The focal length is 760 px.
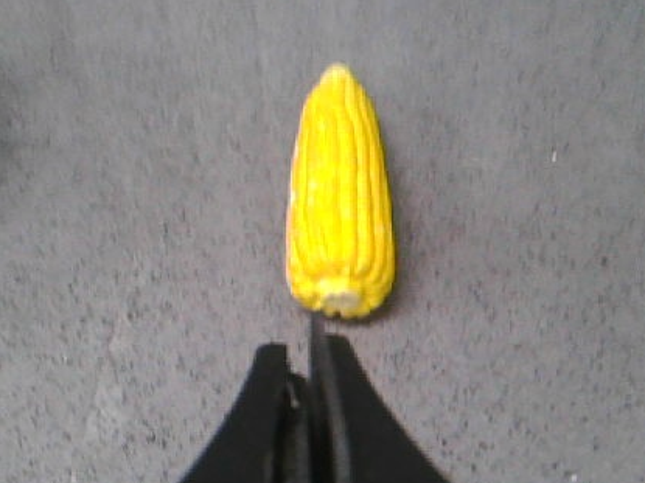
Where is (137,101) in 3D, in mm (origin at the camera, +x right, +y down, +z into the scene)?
(-120, -91, 490)

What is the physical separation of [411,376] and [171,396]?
107 mm

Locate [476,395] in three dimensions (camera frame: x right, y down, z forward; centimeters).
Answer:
(6.7, 6.7, 34.3)

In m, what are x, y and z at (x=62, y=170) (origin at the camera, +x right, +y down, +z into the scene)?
(-0.153, -0.042, 0.445)

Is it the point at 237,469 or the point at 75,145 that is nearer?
the point at 237,469

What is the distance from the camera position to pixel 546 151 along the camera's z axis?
0.453m

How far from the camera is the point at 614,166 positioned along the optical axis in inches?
17.43

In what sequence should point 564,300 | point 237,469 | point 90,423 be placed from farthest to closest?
point 564,300, point 90,423, point 237,469

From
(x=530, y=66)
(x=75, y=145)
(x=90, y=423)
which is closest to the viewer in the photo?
(x=90, y=423)

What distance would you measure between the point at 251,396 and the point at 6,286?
326 millimetres

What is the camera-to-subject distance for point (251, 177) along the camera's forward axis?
0.439 metres

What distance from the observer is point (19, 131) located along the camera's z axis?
0.470m

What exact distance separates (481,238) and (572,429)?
110 mm

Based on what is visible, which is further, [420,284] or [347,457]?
[420,284]

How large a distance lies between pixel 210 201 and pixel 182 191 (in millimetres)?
19

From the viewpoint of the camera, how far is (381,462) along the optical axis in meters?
0.082

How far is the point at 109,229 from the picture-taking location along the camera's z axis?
41.3cm

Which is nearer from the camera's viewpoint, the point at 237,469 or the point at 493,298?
the point at 237,469

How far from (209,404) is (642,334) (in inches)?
7.91

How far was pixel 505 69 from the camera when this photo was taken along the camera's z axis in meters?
0.511

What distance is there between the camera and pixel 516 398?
34.3 centimetres

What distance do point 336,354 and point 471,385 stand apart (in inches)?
9.89

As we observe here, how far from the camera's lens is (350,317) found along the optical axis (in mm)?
371
